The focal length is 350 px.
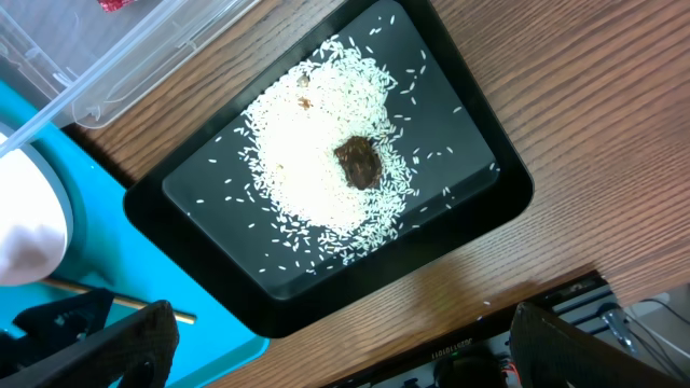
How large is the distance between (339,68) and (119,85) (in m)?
0.173

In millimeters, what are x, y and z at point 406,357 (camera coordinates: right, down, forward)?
(68, 171, 362)

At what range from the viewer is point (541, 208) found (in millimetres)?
296

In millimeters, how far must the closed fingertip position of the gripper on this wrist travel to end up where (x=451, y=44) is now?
181

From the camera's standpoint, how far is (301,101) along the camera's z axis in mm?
267

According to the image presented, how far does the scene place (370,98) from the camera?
26.2cm

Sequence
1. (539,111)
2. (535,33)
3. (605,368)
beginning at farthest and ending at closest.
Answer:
(539,111) → (535,33) → (605,368)

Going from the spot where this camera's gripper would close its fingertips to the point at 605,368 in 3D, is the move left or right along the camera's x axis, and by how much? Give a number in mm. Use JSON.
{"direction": "right", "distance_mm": 47}

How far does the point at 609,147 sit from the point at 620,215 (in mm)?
66

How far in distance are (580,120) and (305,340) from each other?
13.16 inches

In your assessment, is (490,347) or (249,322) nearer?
(249,322)

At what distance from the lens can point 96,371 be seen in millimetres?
66

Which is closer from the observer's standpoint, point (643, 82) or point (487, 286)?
point (643, 82)

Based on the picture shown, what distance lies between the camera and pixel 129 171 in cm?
30.8

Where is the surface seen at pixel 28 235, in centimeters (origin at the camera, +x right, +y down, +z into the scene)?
(-30.4, 4.2, 33.6)

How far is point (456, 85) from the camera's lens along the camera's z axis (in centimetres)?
25.4

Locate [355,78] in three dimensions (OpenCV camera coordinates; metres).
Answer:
(0.010, -0.084, 0.257)

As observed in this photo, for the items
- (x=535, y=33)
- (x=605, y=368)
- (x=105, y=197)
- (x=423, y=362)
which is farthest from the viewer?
(x=423, y=362)

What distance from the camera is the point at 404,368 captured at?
36.7 centimetres

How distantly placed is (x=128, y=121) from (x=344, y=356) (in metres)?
0.321

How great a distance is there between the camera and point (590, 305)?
31.7 centimetres

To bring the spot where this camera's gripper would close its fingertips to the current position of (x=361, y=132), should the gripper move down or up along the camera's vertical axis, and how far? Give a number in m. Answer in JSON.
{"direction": "up", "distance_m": 0.082}

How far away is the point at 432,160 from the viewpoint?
28.1 cm

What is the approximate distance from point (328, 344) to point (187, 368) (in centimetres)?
17.9

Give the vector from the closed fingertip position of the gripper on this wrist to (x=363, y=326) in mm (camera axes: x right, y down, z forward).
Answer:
(24, 107, 277)

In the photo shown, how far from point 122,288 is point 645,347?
528mm
